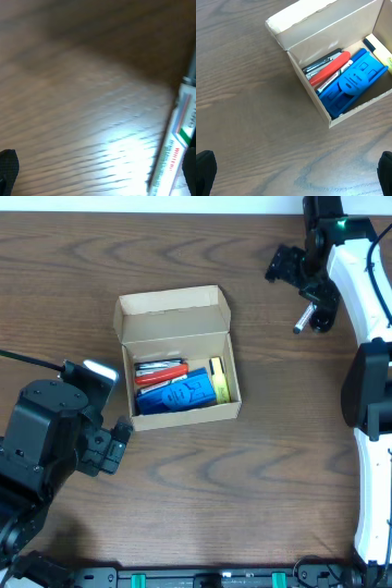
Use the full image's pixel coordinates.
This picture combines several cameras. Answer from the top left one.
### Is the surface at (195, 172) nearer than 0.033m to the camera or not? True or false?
false

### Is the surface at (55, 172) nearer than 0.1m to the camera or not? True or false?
false

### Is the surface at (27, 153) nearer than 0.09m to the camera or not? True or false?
false

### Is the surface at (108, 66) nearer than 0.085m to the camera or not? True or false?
false

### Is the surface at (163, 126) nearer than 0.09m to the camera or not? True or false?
false

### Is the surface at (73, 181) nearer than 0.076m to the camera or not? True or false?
false

